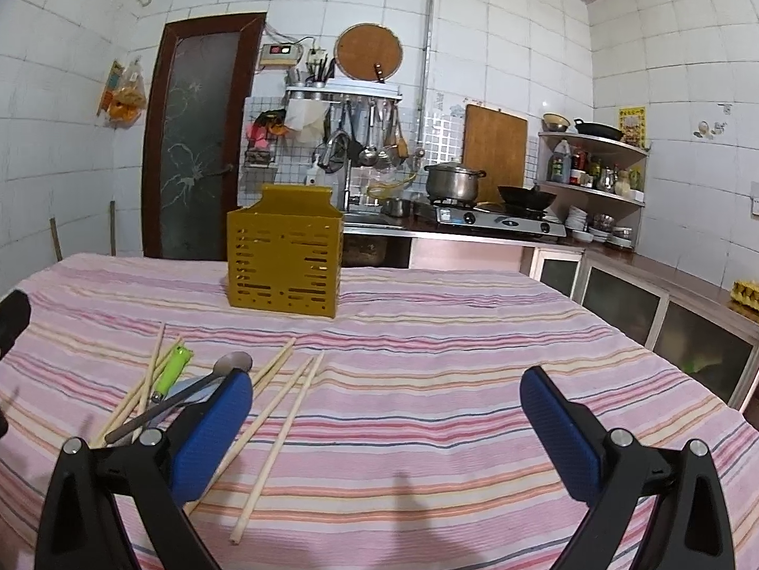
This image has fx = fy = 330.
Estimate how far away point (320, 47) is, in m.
1.42
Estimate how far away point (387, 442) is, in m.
0.21
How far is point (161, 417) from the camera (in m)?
0.19
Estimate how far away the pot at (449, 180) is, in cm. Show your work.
Physical span ≈ 23.1 cm
Edges: (427, 180), (478, 184)
Span in pixels = √((478 - 427)² + (184 - 180)²) = 51 px
Distance from the camera = focal length · physical span / span in pixels = 330 · 23.1 / 51 = 149.5 cm
